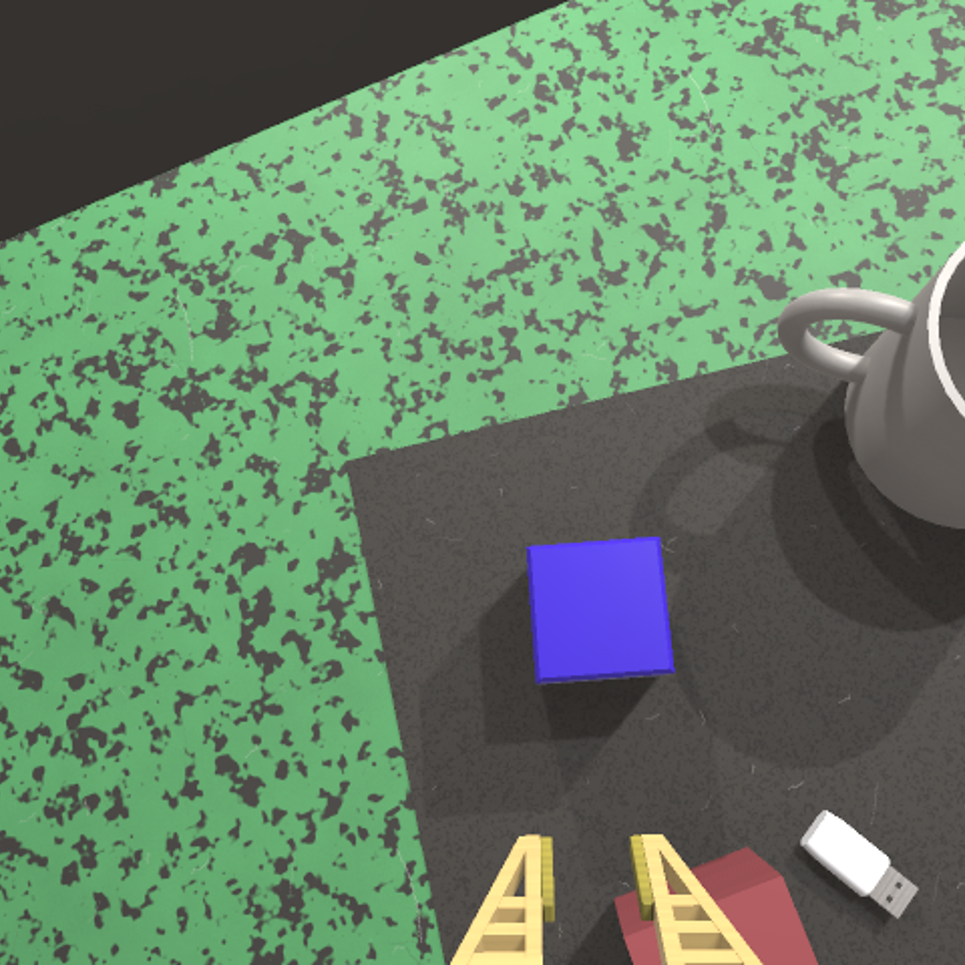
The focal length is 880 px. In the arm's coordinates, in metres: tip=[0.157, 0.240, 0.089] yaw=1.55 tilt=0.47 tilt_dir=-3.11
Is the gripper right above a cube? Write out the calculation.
Cube: at (600, 610)
Spot straight below the gripper: (578, 780)
Error right in the image ≈ 0.008 m
Error up in the image ≈ 0.055 m
Image right, in the arm's axes = (cos(yaw), sin(yaw)) = (cos(1.55), sin(1.55)) = (0.021, 1.000)
Image up, in the arm's axes = (-sin(yaw), cos(yaw)) = (-1.000, 0.021)
Move = error right × image right + error up × image up = 0.008 × (0.021, 1.000) + 0.055 × (-1.000, 0.021) = (-0.055, 0.009) m
New position = tip + move = (0.157, 0.240) + (-0.055, 0.009) = (0.102, 0.249) m
Length of the move = √((-0.055)² + 0.009²) = 0.056 m
Lined up (within 0.02 m)? 0.056 ≥ 0.02, so no
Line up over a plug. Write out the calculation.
Plug: at (857, 863)
Spot straight below the gripper: (578, 780)
Error right in the image ≈ 0.091 m
Error up in the image ≈ -0.026 m
Image right, in the arm's axes = (cos(yaw), sin(yaw)) = (cos(1.55), sin(1.55)) = (0.021, 1.000)
Image up, in the arm's axes = (-sin(yaw), cos(yaw)) = (-1.000, 0.021)
Move = error right × image right + error up × image up = 0.091 × (0.021, 1.000) + (-0.026) × (-1.000, 0.021) = (0.028, 0.090) m
New position = tip + move = (0.157, 0.240) + (0.028, 0.090) = (0.185, 0.330) m
Length of the move = √(0.028² + 0.090²) = 0.094 m
Already lined up (within 0.02 m)? 0.094 ≥ 0.02, so no
